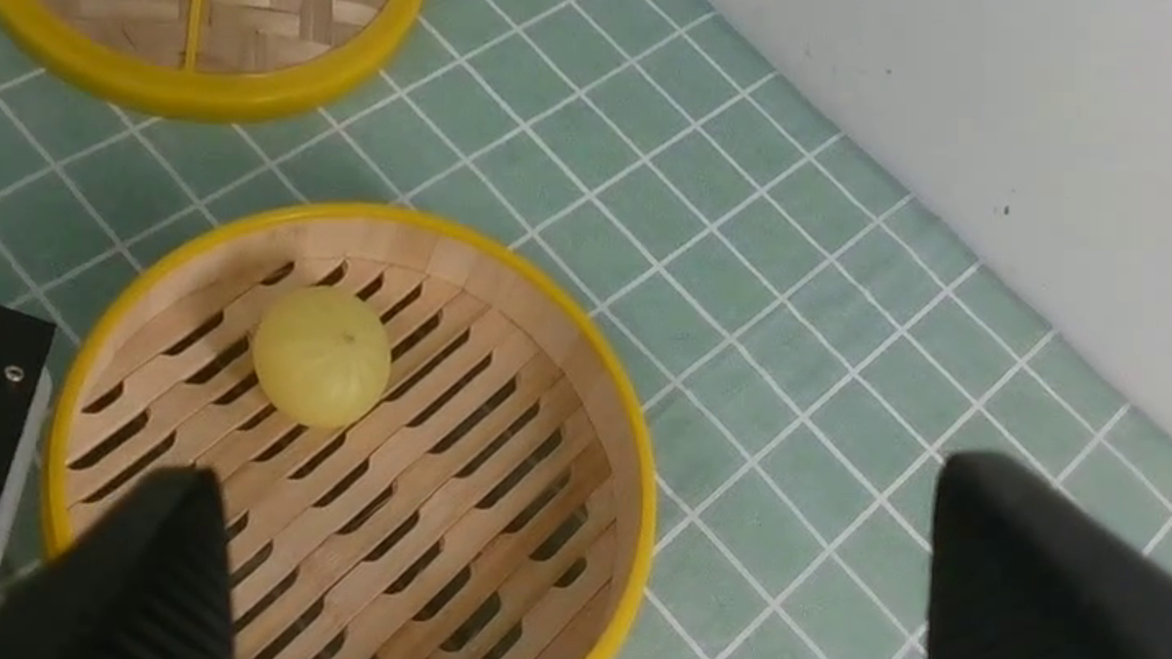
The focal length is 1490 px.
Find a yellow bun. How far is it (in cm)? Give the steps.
Location: (321, 341)
Edges: (321, 288), (321, 428)
Size in pixels = 428 − 288 = 140 px
Real size ≈ 5.4 cm
Distance = focal length × real size / size in pixels = 1490 × 5.4 / 140 = 57.5 cm
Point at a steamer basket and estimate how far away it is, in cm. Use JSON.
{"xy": [444, 525], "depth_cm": 57.9}
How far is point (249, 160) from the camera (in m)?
0.689
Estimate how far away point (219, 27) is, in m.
0.700
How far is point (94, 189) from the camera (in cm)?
65.9
